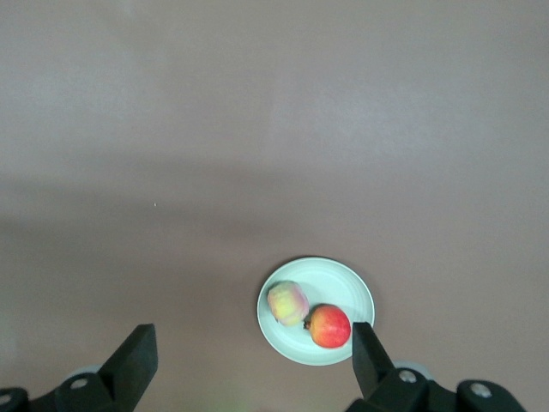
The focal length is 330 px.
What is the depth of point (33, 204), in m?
0.685
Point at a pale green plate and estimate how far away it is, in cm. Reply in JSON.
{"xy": [327, 281], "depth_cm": 64.0}
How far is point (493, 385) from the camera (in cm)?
9.6
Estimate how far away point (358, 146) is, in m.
0.589
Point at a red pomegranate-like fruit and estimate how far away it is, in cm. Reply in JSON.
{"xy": [328, 325], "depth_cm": 59.4}
